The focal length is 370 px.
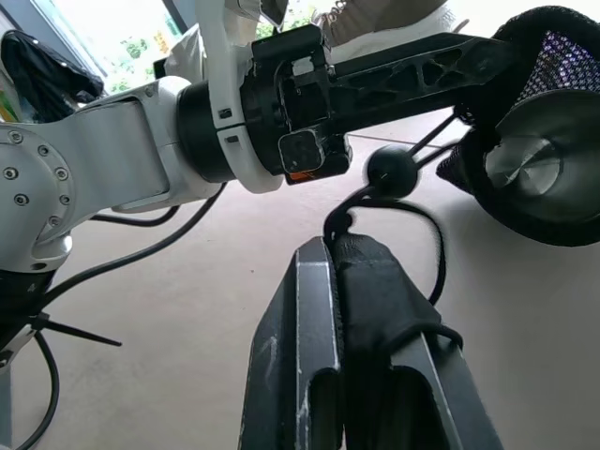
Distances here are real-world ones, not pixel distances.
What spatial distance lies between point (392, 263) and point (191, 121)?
0.116 meters

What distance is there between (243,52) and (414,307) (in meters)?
0.117

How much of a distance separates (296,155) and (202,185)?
56 mm

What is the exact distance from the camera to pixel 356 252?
0.079m

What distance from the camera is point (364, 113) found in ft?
0.454

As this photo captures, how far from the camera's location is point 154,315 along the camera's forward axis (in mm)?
302

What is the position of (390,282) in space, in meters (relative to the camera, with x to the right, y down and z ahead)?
(0.017, 0.011, 0.068)

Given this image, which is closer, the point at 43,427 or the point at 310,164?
the point at 310,164

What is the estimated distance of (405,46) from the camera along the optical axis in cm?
13.0

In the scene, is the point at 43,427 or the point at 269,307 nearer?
the point at 269,307

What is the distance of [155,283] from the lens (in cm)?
33.3

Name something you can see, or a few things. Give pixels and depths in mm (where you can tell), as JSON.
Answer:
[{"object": "metal cup", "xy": [525, 168], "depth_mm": 188}, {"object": "toggle", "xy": [389, 169]}, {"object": "cord", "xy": [397, 203]}]

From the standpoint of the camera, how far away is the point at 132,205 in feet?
0.556

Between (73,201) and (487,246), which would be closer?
(73,201)

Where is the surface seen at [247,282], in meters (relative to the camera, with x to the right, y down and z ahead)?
(-0.037, 0.046, 0.287)

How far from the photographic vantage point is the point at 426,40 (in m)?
0.128

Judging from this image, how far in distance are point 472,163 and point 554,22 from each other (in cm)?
6.2

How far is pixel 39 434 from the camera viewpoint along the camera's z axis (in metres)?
0.258
